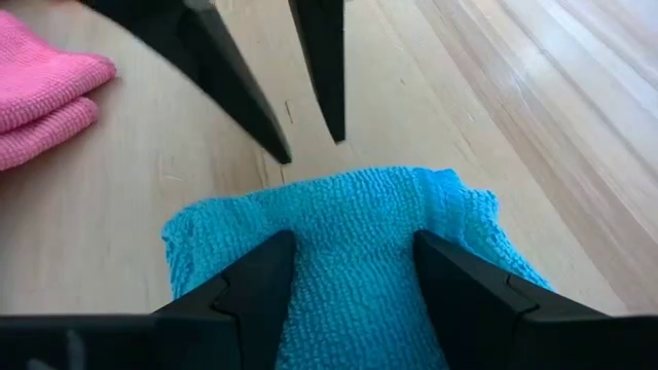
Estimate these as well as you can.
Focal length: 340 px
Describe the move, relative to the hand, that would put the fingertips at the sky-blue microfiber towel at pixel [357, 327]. Move 2 millimetres left, 19 millimetres down and 17 millimetres back.
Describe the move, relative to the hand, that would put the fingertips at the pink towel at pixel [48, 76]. Move 127 millimetres left, 50 millimetres up and 48 millimetres forward.
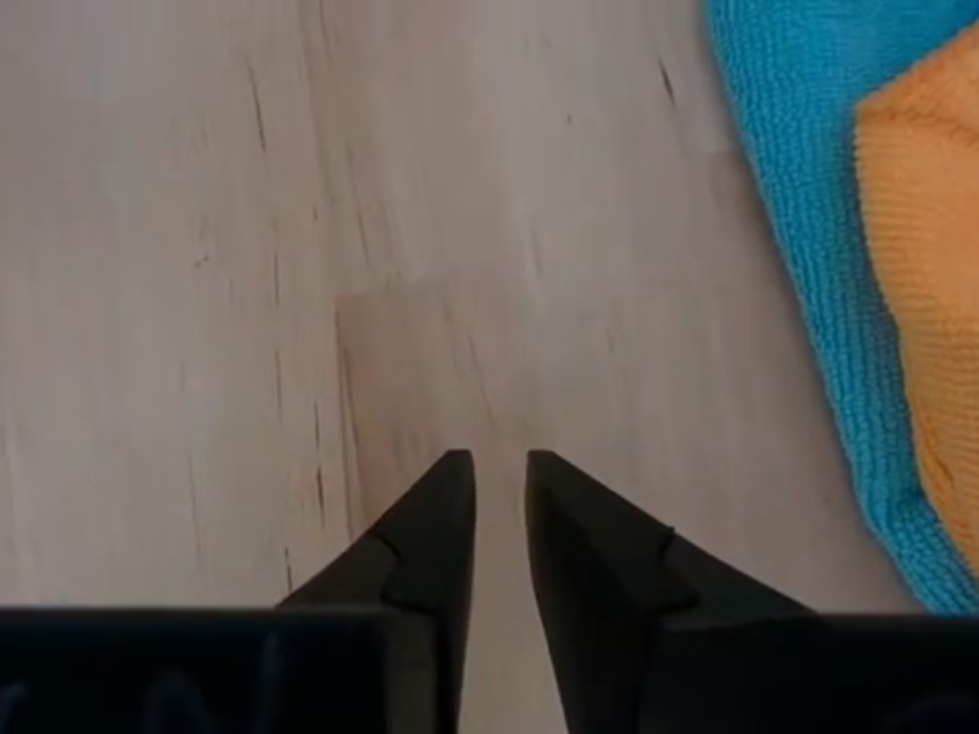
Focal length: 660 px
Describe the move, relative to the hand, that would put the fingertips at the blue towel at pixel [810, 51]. Move 66 millimetres right, 72 millimetres up and 58 millimetres forward.
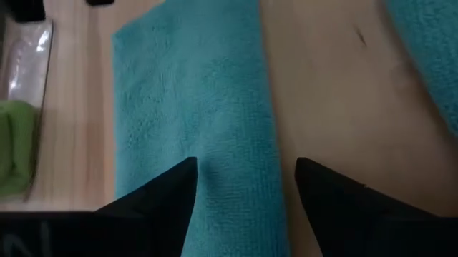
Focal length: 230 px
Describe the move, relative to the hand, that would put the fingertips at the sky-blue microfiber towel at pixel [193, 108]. Move 32 millimetres left, 22 millimetres up and 34 millimetres forward.
